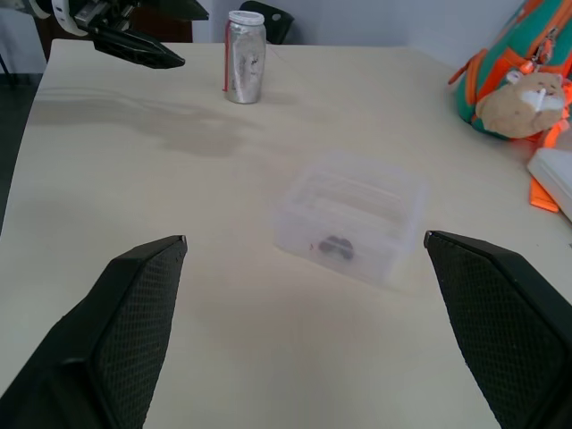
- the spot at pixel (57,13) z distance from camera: 29.6 centimeters.
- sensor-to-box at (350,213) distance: 32.3 centimeters.
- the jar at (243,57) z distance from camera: 44.7 centimeters.
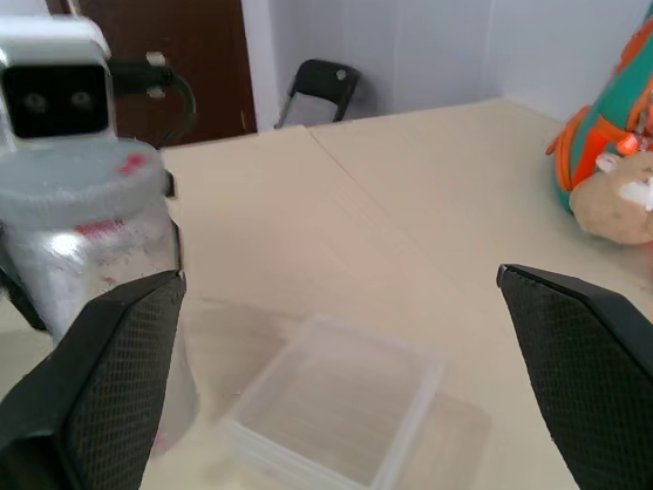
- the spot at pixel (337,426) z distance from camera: 28.8 centimeters.
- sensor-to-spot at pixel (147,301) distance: 7.9 centimeters.
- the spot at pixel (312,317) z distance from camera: 37.6 centimeters.
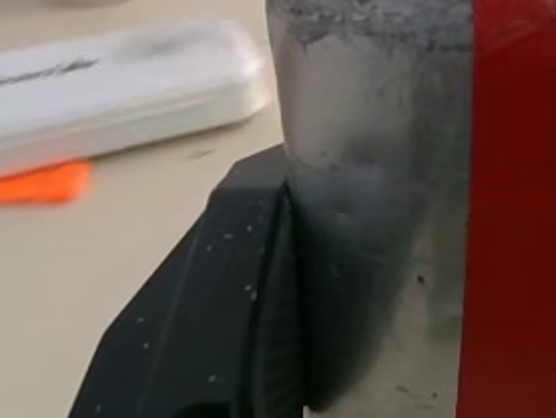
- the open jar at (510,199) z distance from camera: 6.1 centimeters.
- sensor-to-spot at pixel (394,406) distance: 7.7 centimeters.
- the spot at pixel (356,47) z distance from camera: 6.2 centimeters.
